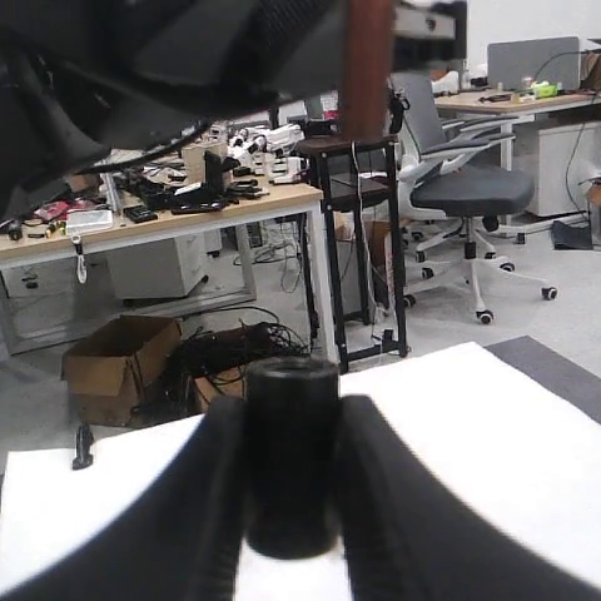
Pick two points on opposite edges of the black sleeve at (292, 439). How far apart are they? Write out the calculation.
Actual size ≈ 3.4 cm
Opposite edges: (292, 357), (292, 559)
Size in the image = 559 - 357 = 202 px
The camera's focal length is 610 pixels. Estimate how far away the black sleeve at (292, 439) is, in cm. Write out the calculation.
Distance from the camera = focal length × actual size / size in the image = 610 × 3.4 / 202 = 10.3 cm
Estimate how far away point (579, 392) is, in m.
0.698
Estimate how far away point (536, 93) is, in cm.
350.2
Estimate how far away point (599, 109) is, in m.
3.465
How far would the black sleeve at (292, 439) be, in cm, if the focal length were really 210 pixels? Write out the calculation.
Distance from the camera = focal length × actual size / size in the image = 210 × 3.4 / 202 = 3.5 cm
